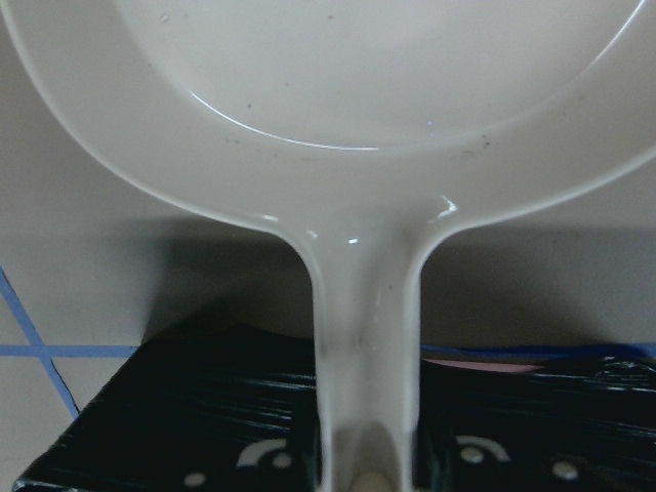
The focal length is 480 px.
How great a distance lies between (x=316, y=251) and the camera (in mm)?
154

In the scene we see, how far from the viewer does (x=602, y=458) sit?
8.21 inches

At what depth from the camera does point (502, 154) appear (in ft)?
0.54

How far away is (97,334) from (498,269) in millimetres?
242

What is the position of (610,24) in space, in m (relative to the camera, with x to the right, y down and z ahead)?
(0.097, -0.077, 0.163)

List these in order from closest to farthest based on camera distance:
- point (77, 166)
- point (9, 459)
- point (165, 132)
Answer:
1. point (165, 132)
2. point (77, 166)
3. point (9, 459)

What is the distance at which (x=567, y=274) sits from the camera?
230 millimetres

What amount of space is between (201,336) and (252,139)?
0.15 metres

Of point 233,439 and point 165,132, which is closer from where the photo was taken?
point 165,132

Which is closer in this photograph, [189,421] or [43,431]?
[189,421]

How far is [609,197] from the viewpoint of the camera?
208 mm

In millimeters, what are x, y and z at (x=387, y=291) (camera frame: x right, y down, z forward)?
(18, 14, 149)

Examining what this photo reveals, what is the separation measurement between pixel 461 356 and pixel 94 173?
217 mm

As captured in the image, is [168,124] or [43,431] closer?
[168,124]

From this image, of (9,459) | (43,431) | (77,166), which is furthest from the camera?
(9,459)

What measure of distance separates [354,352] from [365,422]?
0.066 feet

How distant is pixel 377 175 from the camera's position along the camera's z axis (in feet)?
0.55

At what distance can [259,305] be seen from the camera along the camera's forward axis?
26.8cm

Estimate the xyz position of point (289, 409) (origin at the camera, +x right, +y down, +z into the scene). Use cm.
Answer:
(-1.9, 7.8, 22.9)

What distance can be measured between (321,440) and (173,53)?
14.0 cm

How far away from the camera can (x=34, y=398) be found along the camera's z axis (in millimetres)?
343

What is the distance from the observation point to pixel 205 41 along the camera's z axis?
171 millimetres

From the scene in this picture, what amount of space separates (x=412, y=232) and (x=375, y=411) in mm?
58
